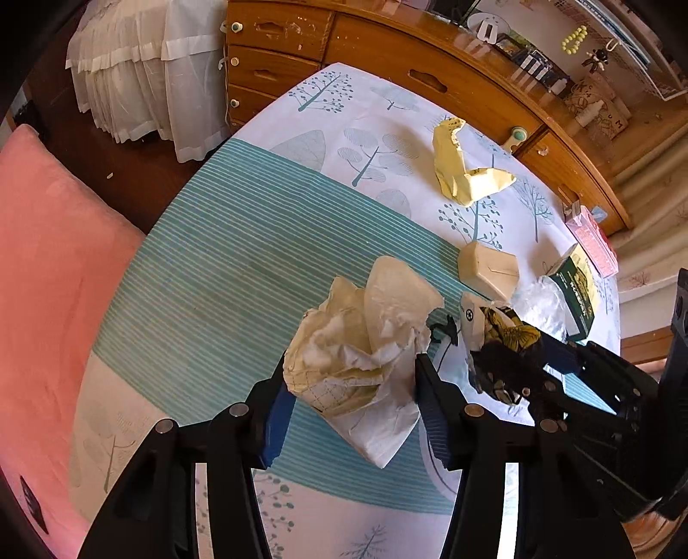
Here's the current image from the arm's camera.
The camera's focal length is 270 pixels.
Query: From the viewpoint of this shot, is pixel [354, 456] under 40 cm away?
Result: yes
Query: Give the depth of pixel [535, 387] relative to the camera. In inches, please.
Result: about 4.5 in
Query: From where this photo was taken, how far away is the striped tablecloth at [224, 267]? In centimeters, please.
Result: about 17.6 cm
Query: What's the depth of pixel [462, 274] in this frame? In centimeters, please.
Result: about 21.8 cm
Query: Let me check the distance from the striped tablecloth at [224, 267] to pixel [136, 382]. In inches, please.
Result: about 4.4 in
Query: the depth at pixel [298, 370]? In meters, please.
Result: about 0.101 m
